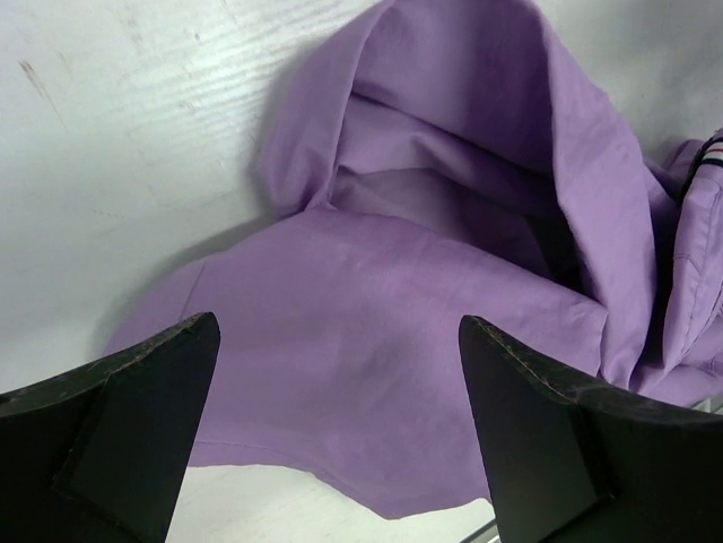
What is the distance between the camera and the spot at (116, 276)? 21.2 cm
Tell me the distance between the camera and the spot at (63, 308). 20.6 cm
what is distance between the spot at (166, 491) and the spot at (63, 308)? 13.5 cm
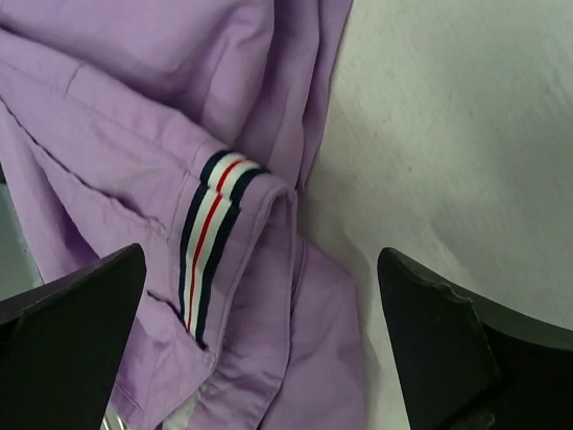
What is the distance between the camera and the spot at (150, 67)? 16.4 cm
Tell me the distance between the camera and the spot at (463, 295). 9.8 cm
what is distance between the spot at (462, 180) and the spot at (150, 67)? 13.3 cm
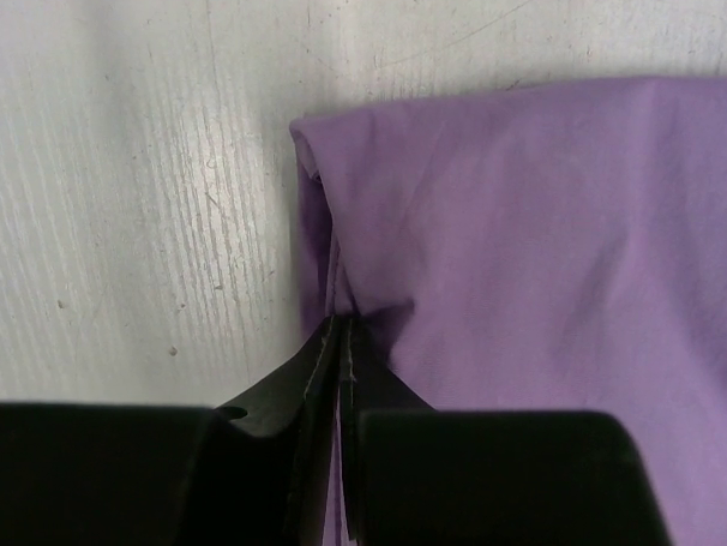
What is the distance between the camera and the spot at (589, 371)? 19.0 cm
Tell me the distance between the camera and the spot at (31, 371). 15.6 cm
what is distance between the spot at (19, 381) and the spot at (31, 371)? 0.6 cm
